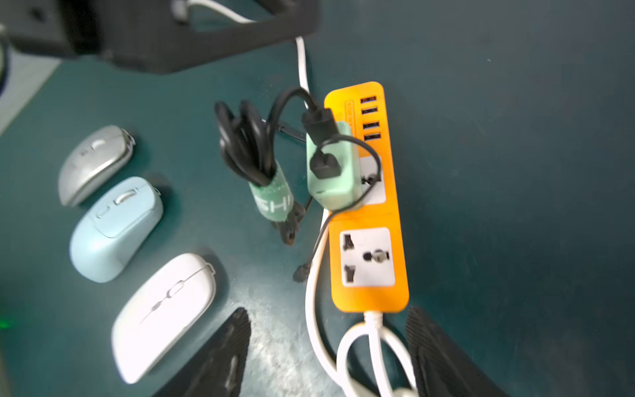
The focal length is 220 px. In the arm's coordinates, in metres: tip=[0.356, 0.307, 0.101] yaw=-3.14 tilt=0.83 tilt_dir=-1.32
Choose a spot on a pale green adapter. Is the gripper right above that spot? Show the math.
Pale green adapter: pixel (336, 192)
Where the gripper would land: (346, 305)
Error right in the image ≈ 0.002 m
Error up in the image ≈ 0.059 m
Image right, in the arm's axes = (cos(yaw), sin(yaw)) = (cos(-3.14), sin(-3.14)) = (-1.000, -0.002)
Image up, in the arm's axes = (-sin(yaw), cos(yaw)) = (0.002, -1.000)
Move = error right × image right + error up × image up = 0.002 × (-1.000, -0.002) + 0.059 × (0.002, -1.000) = (-0.002, -0.059) m
Target = tip + move = (0.356, 0.307) + (-0.002, -0.059) = (0.354, 0.248) m
Length of the move = √((-0.002)² + (-0.059)²) = 0.059 m
Lined up (within 0.02 m)? 0.059 ≥ 0.02, so no
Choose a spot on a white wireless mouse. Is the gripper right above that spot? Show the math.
White wireless mouse: pixel (170, 301)
Where the gripper would land: (346, 305)
Error right in the image ≈ -0.160 m
Error up in the image ≈ -0.005 m
Image right, in the arm's axes = (cos(yaw), sin(yaw)) = (cos(-3.14), sin(-3.14)) = (-1.000, -0.002)
Image up, in the arm's axes = (-sin(yaw), cos(yaw)) = (0.002, -1.000)
Move = error right × image right + error up × image up = -0.160 × (-1.000, -0.002) + (-0.005) × (0.002, -1.000) = (0.160, 0.005) m
Target = tip + move = (0.356, 0.307) + (0.160, 0.005) = (0.516, 0.312) m
Length of the move = √(0.160² + 0.005²) = 0.160 m
Lined up (within 0.02 m)? 0.160 ≥ 0.02, so no
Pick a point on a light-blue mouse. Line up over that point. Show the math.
Light-blue mouse: pixel (122, 218)
Where the gripper would land: (346, 305)
Error right in the image ≈ -0.225 m
Error up in the image ≈ 0.064 m
Image right, in the arm's axes = (cos(yaw), sin(yaw)) = (cos(-3.14), sin(-3.14)) = (-1.000, -0.002)
Image up, in the arm's axes = (-sin(yaw), cos(yaw)) = (0.002, -1.000)
Move = error right × image right + error up × image up = -0.225 × (-1.000, -0.002) + 0.064 × (0.002, -1.000) = (0.225, -0.064) m
Target = tip + move = (0.356, 0.307) + (0.225, -0.064) = (0.581, 0.243) m
Length of the move = √(0.225² + (-0.064)²) = 0.234 m
Already lined up (within 0.02 m)? 0.234 ≥ 0.02, so no
